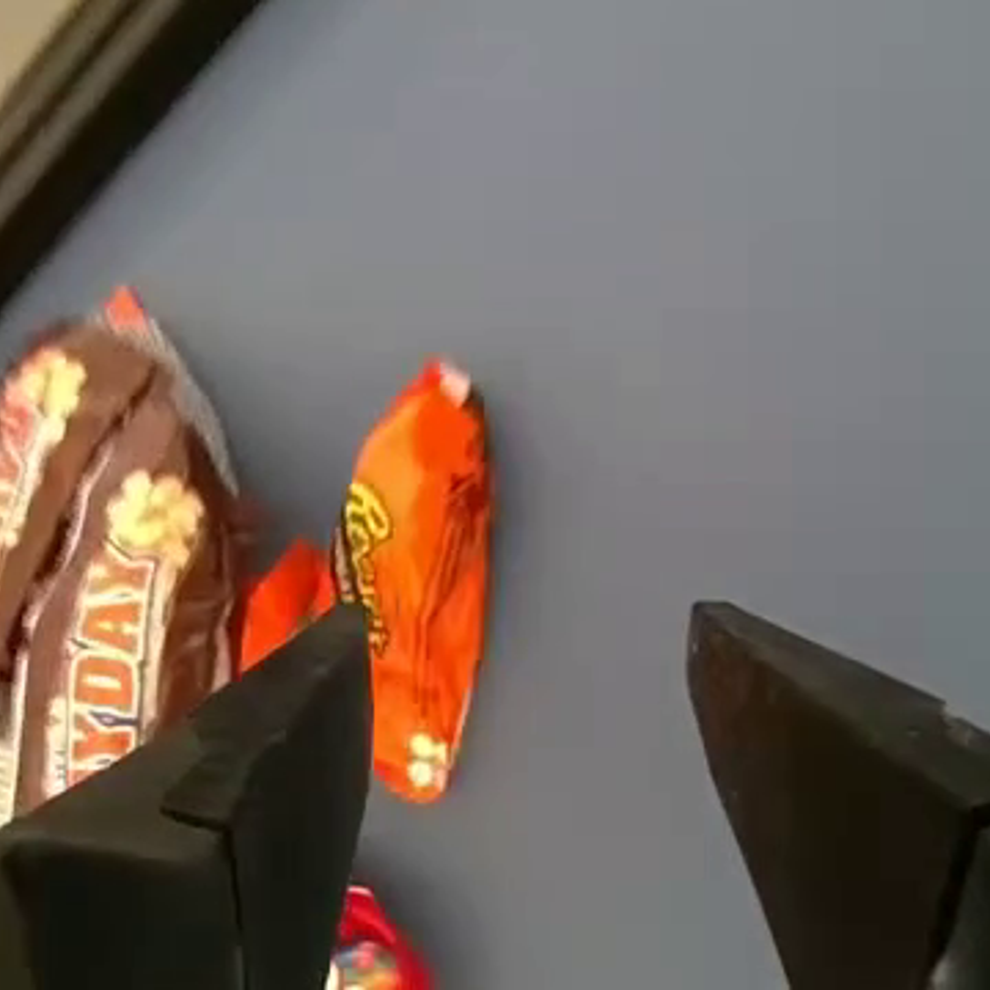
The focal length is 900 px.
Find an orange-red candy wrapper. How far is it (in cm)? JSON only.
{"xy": [413, 534], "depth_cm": 15.5}
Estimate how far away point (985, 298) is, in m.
0.15
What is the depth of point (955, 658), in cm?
14.4
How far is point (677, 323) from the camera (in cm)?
16.5
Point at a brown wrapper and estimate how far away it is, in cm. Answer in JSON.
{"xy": [75, 383], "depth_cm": 17.9}
